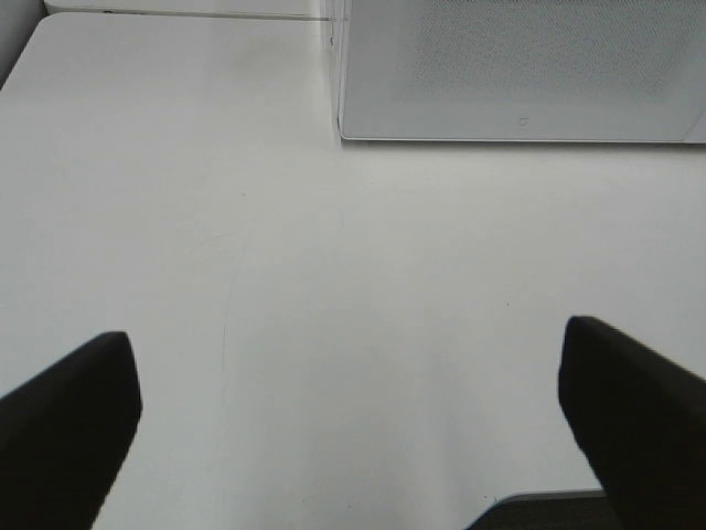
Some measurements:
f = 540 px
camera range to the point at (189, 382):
0.377 metres.
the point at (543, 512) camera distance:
0.339 metres.
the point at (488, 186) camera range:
0.528 metres.
